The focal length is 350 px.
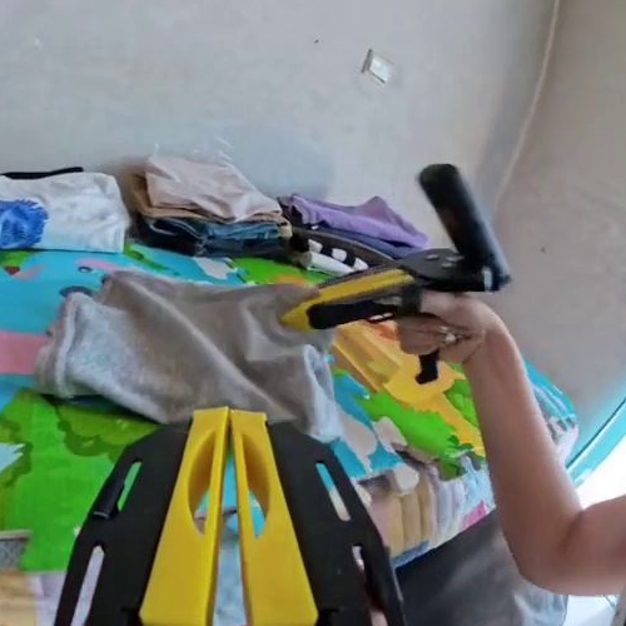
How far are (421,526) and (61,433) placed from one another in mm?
387

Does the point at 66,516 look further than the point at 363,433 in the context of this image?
No

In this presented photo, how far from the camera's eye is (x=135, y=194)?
84.3 centimetres

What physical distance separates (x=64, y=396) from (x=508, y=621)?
62.4 centimetres

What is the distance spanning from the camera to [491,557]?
42.4cm

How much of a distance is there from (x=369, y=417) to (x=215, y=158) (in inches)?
39.74

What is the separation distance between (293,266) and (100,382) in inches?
28.72

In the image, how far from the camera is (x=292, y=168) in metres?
1.257

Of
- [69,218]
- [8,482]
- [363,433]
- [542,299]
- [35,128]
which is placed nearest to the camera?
[8,482]

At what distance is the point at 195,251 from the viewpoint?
77.0 centimetres

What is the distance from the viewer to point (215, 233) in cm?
77.6

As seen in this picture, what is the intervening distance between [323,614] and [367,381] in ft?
1.369

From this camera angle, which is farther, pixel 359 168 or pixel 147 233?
pixel 359 168

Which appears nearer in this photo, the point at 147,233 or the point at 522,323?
the point at 147,233

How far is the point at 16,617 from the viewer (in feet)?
0.342

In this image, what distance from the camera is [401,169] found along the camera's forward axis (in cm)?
152.3

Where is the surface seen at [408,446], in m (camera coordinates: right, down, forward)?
(0.110, 0.139, 0.366)

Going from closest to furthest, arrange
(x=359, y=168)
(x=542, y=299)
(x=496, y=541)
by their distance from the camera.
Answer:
(x=496, y=541)
(x=359, y=168)
(x=542, y=299)

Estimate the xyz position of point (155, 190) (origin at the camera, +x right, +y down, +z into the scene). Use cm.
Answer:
(-35.0, -30.4, 77.0)

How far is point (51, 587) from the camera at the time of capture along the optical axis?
132 millimetres

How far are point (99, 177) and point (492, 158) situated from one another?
1903 mm

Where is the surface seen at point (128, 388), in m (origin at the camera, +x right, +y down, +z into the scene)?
(-0.156, 0.059, 0.266)

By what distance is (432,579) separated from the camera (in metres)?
0.448
